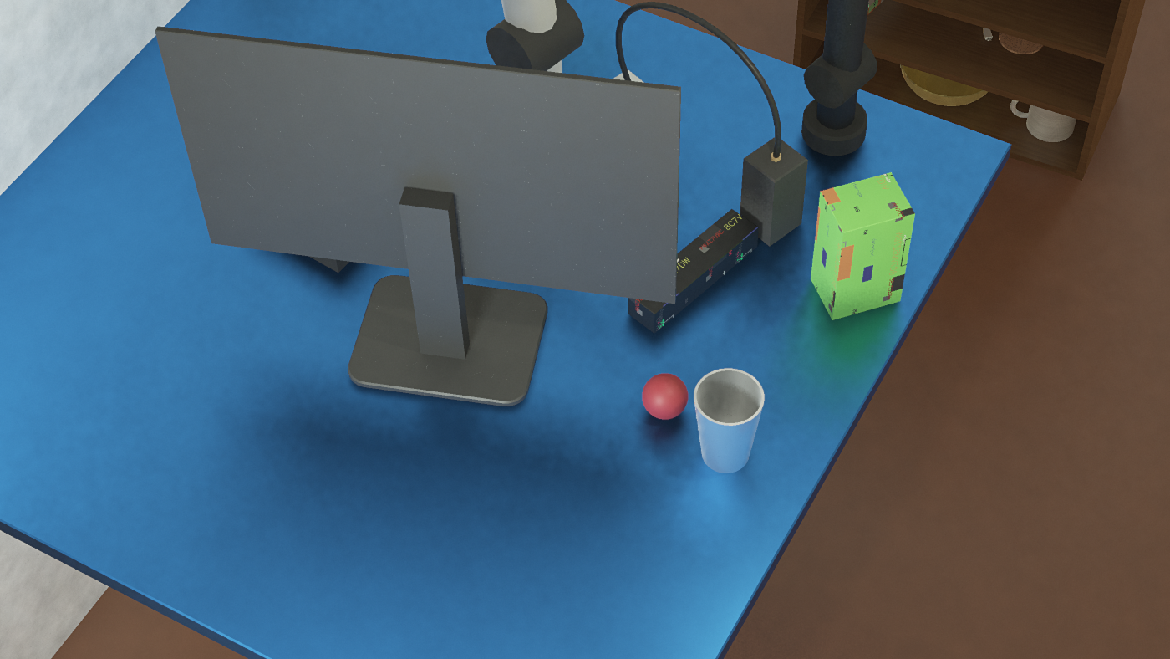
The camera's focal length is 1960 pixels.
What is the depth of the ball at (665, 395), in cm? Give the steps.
True span ≈ 5.2 cm
Edge pixels: (649, 412), (681, 380)
Span in pixels = √((681 - 649)² + (412 - 380)²) = 45 px
Distance = focal length · true span / span in pixels = 1960 · 5.2 / 45 = 226.5 cm
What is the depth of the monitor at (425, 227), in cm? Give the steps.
True span ≈ 55.1 cm
Edge pixels: (200, 201), (676, 256)
Span in pixels = √((676 - 200)² + (256 - 201)²) = 479 px
Distance = focal length · true span / span in pixels = 1960 · 55.1 / 479 = 225.5 cm
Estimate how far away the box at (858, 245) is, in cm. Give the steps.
True span ≈ 11.1 cm
Edge pixels: (814, 241), (907, 251)
Span in pixels = √((907 - 814)² + (251 - 241)²) = 94 px
Distance = focal length · true span / span in pixels = 1960 · 11.1 / 94 = 231.4 cm
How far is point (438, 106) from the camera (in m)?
2.045
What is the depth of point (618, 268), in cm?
220.1
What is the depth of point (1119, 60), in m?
3.551
